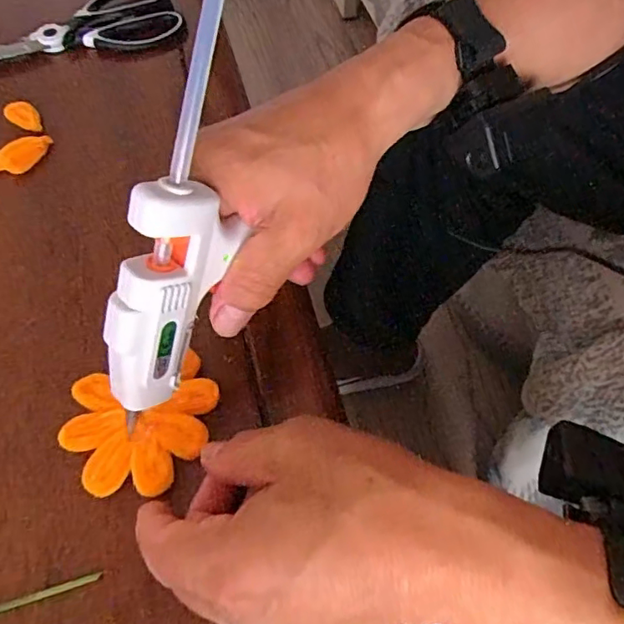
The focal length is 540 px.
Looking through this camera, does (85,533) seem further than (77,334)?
No

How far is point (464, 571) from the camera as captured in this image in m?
0.205

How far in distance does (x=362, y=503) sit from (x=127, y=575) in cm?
13.8

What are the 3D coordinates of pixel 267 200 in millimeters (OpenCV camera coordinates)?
(-20, -52, 244)

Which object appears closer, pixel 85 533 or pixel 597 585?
pixel 597 585

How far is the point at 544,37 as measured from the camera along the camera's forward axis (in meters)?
0.280

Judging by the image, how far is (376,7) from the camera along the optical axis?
82.6cm

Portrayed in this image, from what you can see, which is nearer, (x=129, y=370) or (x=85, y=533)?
(x=129, y=370)

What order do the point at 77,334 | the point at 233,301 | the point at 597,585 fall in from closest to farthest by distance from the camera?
the point at 597,585, the point at 233,301, the point at 77,334

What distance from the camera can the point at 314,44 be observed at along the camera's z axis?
3.622 ft

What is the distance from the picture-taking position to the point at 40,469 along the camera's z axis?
30.6cm

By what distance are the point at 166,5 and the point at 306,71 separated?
697 millimetres

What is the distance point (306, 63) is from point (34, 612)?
1083mm

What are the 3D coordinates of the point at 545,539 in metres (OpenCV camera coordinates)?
(0.084, 0.080, 0.204)

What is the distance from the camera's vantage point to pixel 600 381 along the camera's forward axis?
488mm

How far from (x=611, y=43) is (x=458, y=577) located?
0.303m

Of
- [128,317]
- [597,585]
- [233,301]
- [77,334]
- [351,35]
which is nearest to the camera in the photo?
[597,585]

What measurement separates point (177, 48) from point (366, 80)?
285 mm

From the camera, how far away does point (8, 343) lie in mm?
339

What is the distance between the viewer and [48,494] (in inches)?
11.81

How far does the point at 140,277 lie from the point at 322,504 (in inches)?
4.60

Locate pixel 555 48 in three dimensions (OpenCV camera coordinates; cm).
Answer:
(14.0, -15.2, 28.7)

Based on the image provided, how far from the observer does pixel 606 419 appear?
1.654ft
